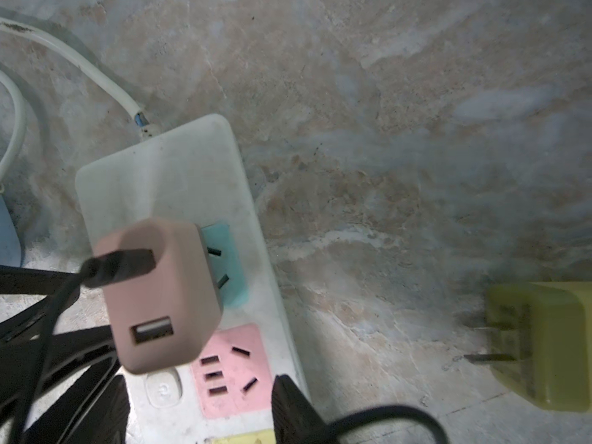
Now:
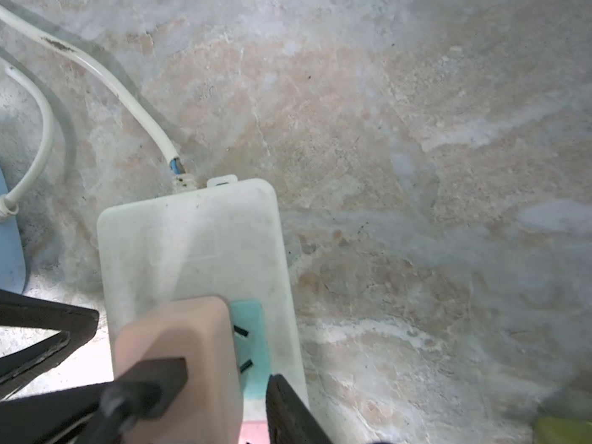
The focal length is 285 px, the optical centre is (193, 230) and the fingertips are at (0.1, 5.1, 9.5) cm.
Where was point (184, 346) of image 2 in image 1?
[149, 240]
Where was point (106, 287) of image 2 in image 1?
[92, 239]
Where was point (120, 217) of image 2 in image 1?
[95, 171]
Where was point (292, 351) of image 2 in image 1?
[261, 260]
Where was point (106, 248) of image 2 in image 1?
[86, 202]
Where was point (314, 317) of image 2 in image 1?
[285, 238]
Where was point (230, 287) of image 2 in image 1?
[200, 215]
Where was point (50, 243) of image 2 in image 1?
[39, 217]
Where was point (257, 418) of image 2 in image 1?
[239, 324]
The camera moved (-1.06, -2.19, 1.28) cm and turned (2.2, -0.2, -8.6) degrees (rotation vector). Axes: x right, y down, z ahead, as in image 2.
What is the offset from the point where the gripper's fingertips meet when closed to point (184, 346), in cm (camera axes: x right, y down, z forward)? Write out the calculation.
Match in image 1: (149, 240)
Lens distortion: small
Corrected for the turn = (149, 240) rotated by (-2.2, 0.2, 8.6) degrees = (148, 244)
Disparity in y = 244 - 346 = -102 px
Pixels from centre = 244 - 230 = 14 px
Depth = (focal length * move down - pixels from centre * move ahead) / disparity = (285 * (-2.19) - 14 * 1.28) / (-102) = (-624.15 - 17.92) / (-102) = -642.07 / (-102) = 6.3 cm
Right of the camera ≈ -0.2 cm
Down from the camera ≈ 2.4 cm
Offset = (right, down, depth) - fingertips = (-0.2, 2.4, 6.3) - (0.1, 5.1, 9.5) = (-0.3, -2.7, -3.2) cm
Between the fingers? no
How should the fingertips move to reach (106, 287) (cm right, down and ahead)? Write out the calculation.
Match in image 1: (92, 239)
Lens distortion: small
Corrected for the turn = (92, 239) rotated by (-2.2, 0.2, 8.6) degrees = (92, 235)
Disparity in y = 235 - 287 = -52 px
Pixels from centre = 235 - 230 = 5 px
Depth = (focal length * move down - pixels from centre * move ahead) / disparity = (285 * (-2.19) - 5 * 1.28) / (-52) = (-624.15 - 6.4) / (-52) = -630.55 / (-52) = 12.1 cm
Right of the camera ≈ -3.7 cm
Down from the camera ≈ 2.2 cm
Offset = (right, down, depth) - fingertips = (-3.7, 2.2, 12.1) - (0.1, 5.1, 9.5) = (-3.8, -2.9, 2.6) cm
Between the fingers? no
